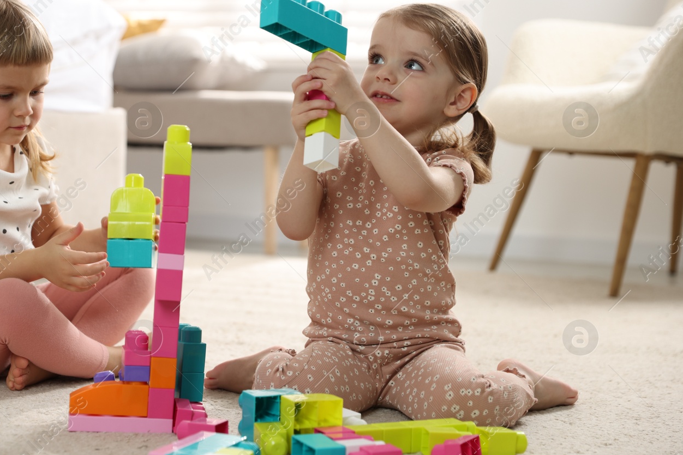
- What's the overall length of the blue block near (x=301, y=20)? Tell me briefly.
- Probably 0.4 feet.
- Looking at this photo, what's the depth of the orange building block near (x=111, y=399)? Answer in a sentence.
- It's about 4.9 feet away.
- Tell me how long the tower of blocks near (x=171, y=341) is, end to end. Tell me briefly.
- Probably 1.2 feet.
